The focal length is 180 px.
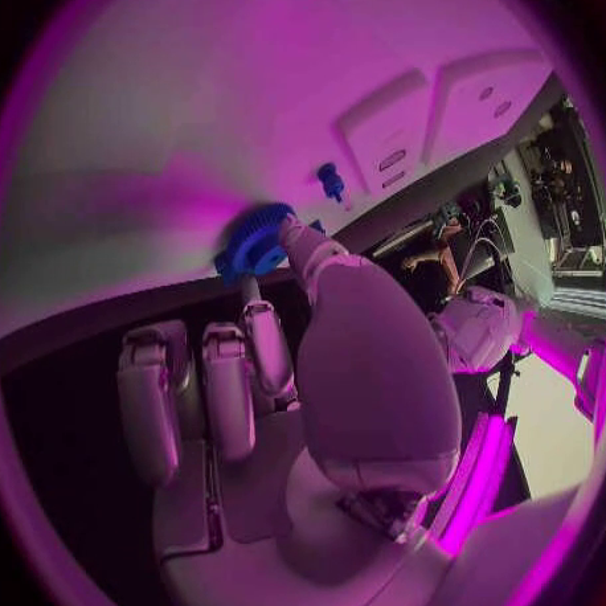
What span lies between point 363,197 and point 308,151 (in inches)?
4.55

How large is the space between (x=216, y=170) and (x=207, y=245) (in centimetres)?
6.4

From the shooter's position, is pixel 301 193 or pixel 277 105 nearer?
pixel 277 105

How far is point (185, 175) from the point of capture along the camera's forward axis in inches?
2.38

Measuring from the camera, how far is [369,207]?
215mm

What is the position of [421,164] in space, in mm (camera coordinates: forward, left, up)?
(141, -123, 116)

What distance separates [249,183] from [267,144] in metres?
0.024

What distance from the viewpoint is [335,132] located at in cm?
8.0

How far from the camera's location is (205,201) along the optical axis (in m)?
0.083

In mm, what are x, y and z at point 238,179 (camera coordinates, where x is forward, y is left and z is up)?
(82, 34, 52)

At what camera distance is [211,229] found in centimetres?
10.8

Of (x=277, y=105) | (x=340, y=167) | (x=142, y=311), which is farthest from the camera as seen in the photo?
(x=142, y=311)

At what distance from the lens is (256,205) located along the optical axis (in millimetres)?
112

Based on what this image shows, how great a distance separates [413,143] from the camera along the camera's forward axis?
9.9 cm

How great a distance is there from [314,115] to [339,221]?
0.534ft

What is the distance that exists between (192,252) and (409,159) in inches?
7.36

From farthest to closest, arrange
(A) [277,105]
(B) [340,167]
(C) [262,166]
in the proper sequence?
(B) [340,167] → (C) [262,166] → (A) [277,105]

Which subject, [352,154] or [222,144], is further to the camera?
[352,154]

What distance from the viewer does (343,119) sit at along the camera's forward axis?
7.2 centimetres

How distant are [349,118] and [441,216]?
55.64 inches

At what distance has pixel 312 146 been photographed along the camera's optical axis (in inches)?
3.29

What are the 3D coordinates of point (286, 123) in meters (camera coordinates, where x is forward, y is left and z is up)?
(0.063, 0.007, 0.063)

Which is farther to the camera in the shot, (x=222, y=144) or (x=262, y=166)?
(x=262, y=166)
